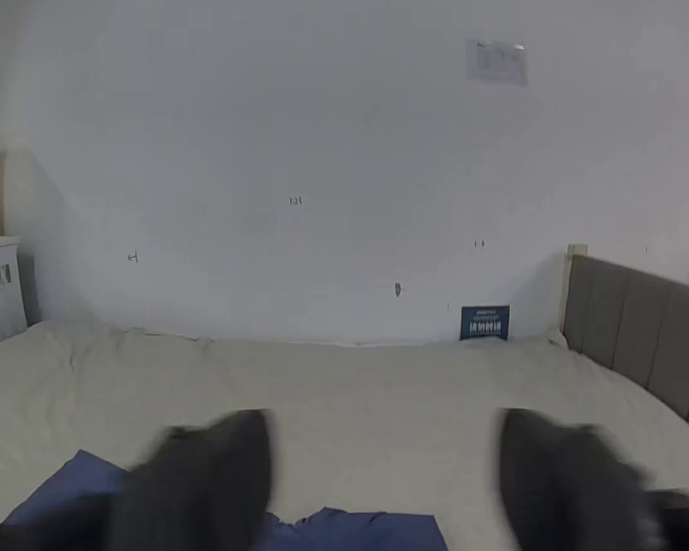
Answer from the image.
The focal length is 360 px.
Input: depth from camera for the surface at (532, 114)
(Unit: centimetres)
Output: 106 cm
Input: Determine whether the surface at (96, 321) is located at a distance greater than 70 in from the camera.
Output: no
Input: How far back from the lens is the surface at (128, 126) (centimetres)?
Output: 115 cm
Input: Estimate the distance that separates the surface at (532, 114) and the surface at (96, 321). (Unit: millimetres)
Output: 1819 mm
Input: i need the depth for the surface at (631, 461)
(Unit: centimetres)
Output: 45 cm
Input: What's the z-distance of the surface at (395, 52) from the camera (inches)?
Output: 41 in
